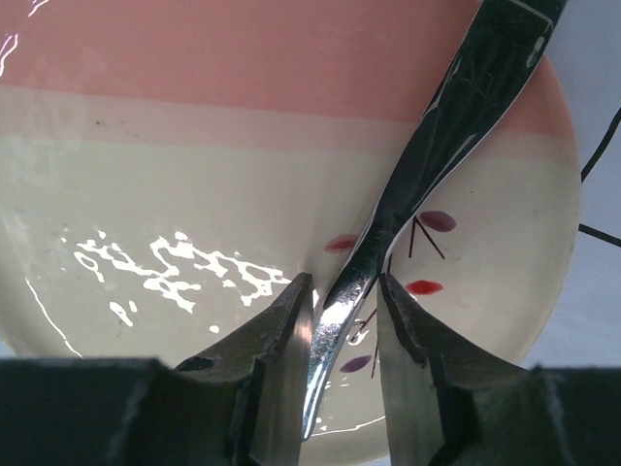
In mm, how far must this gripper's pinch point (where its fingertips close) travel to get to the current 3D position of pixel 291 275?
20

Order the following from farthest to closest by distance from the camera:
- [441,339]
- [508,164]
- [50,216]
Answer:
[50,216] > [508,164] > [441,339]

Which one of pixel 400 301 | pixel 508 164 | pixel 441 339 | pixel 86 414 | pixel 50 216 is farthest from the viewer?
pixel 50 216

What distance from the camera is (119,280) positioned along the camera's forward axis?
0.160 meters

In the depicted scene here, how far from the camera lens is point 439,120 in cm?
12.2

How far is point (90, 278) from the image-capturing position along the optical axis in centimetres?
16.0

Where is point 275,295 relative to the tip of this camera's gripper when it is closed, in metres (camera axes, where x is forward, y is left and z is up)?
(0.008, 0.025, -0.006)

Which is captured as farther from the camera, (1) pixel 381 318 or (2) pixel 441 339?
(1) pixel 381 318

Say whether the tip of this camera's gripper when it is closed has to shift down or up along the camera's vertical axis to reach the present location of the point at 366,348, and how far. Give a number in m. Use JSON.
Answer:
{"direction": "down", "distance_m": 0.028}

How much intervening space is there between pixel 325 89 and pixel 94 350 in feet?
0.442

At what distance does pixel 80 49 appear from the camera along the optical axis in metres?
0.130

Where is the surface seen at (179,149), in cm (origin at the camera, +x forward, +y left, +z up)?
(13.9, 4.2, 2.7)

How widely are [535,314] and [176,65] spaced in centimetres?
14.9

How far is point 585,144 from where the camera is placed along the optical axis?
134mm

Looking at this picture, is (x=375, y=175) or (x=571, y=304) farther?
(x=571, y=304)

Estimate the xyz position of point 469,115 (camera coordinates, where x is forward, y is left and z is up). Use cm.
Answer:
(11.9, -4.7, 3.5)

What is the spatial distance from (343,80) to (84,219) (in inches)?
3.96

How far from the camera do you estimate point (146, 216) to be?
150 millimetres

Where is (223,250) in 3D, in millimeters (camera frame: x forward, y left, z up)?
(152, 30, -6)

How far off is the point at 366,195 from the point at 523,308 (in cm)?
7.3

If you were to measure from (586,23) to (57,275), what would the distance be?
0.198m

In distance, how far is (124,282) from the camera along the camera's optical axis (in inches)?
6.30

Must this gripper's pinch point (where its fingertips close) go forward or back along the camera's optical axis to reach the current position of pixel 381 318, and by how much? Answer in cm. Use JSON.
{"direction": "back", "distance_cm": 2.7}

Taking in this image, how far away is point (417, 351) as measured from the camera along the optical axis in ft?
0.254

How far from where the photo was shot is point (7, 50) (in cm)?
13.0

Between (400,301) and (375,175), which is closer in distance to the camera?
(400,301)

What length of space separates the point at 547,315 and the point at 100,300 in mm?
167
